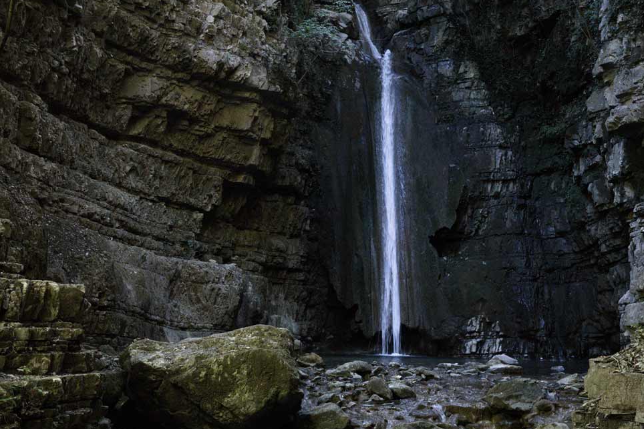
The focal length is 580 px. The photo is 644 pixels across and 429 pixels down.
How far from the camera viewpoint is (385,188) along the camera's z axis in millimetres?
23603

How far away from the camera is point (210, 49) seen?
1724 centimetres

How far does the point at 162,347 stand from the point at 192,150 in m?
10.6

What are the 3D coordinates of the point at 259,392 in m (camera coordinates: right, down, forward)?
(-0.80, 2.30, 7.52)

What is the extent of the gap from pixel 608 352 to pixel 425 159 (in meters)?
9.82

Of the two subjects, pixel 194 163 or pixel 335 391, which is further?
pixel 194 163

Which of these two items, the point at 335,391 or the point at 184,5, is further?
the point at 184,5

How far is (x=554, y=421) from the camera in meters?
8.55

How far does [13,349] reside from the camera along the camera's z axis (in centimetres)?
582

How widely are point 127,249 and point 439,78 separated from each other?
52.6 ft

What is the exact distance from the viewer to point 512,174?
77.3ft

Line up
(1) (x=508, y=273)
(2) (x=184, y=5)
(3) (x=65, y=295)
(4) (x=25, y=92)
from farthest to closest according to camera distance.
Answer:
1. (1) (x=508, y=273)
2. (2) (x=184, y=5)
3. (4) (x=25, y=92)
4. (3) (x=65, y=295)

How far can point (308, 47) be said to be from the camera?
908 inches

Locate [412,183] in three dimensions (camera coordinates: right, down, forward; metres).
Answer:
(3.65, -1.27, 23.57)

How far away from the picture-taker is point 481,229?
76.5 feet

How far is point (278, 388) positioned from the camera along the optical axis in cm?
759

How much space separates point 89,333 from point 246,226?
9.06 m

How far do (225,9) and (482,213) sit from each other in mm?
12562

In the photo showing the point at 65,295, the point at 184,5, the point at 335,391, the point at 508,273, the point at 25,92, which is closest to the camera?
the point at 65,295

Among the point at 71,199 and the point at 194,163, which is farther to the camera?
the point at 194,163

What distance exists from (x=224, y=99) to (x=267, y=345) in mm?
11894

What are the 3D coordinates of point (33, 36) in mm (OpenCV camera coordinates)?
(-6597, -4072, 13421)

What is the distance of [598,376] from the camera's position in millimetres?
4906
